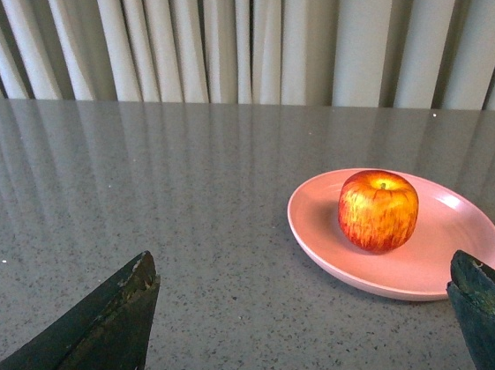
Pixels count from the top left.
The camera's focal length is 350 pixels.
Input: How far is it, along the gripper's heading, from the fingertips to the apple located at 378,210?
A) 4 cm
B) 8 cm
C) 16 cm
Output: C)
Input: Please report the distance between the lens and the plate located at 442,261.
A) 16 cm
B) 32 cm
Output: B)
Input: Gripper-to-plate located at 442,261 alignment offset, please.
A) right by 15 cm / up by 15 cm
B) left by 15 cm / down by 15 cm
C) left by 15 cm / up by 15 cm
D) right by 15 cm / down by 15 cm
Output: D)
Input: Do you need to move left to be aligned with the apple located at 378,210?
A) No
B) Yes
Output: A)
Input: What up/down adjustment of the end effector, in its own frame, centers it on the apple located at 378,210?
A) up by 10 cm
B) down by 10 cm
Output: B)
